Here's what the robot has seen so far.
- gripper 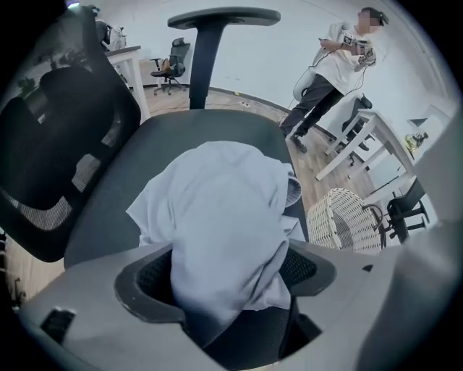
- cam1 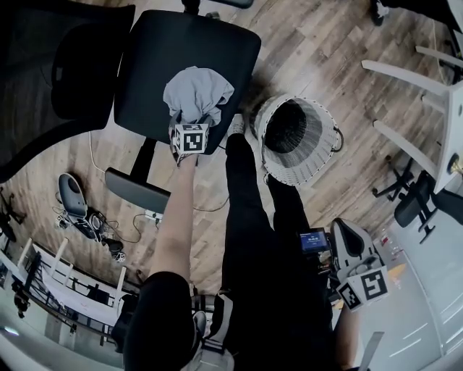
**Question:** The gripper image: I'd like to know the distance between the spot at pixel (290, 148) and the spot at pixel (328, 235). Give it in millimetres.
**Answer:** It comes to 1124 millimetres.

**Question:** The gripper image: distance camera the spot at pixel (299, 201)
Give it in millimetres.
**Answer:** The depth is 174 millimetres.

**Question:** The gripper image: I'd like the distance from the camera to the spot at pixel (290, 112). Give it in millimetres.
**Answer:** About 849 millimetres.

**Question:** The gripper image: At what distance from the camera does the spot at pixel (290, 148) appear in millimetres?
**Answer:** Looks like 1111 millimetres.

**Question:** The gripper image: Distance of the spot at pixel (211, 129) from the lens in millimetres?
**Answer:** It's about 241 millimetres away.

